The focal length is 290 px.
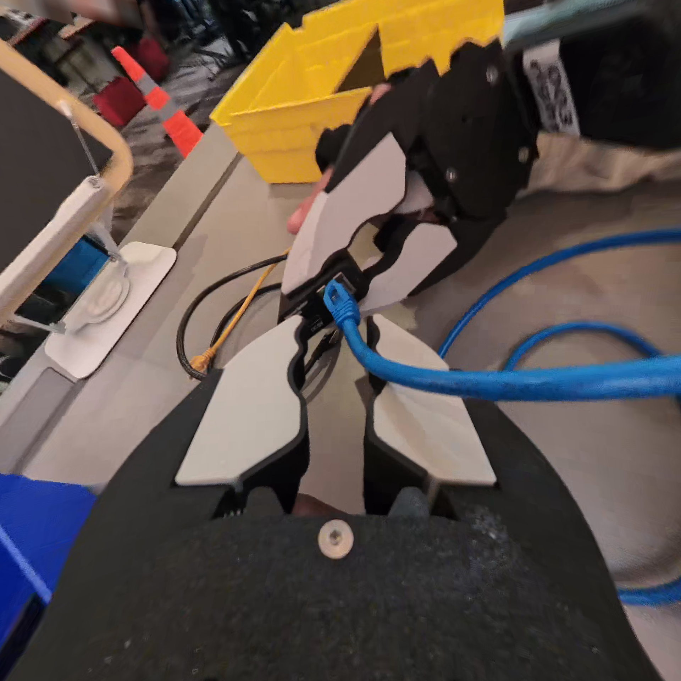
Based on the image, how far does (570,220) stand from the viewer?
249 millimetres

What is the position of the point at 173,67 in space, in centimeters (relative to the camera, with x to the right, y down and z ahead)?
(-209.9, -344.1, 360.2)

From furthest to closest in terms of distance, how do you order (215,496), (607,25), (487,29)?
(487,29)
(607,25)
(215,496)

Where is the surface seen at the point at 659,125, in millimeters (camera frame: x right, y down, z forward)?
(94, -64, 84)

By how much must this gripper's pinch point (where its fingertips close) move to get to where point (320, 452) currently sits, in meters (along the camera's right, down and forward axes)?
(-0.015, 0.102, 0.093)

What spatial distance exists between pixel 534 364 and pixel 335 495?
178mm

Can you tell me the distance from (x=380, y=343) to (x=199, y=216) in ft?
1.610

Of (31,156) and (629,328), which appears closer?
(629,328)

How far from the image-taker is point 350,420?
24.0 cm

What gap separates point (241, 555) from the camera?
4.7 cm

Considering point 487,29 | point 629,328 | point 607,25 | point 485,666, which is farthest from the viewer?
point 487,29

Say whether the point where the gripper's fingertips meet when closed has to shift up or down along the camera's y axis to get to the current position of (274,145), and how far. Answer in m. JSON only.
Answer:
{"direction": "up", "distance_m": 0.235}

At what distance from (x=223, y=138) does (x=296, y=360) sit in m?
0.667

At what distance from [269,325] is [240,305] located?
57mm

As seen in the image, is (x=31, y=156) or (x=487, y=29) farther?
(x=487, y=29)

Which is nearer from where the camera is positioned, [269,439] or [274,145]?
[269,439]

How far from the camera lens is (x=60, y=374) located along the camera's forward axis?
0.411 meters

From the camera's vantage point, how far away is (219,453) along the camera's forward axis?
0.067 metres

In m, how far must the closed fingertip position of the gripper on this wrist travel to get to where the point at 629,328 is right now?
0.211

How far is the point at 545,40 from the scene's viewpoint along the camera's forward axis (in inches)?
4.24

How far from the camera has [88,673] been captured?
0.036 meters

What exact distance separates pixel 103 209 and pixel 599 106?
0.449 metres

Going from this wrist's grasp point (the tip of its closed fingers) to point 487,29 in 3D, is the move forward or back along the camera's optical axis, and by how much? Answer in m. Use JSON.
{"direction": "forward", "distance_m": 0.185}

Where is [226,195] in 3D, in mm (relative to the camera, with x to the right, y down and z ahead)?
(-189, -241, 473)

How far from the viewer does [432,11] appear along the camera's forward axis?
0.338m

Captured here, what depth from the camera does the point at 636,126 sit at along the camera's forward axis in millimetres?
91

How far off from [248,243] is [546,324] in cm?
35.7
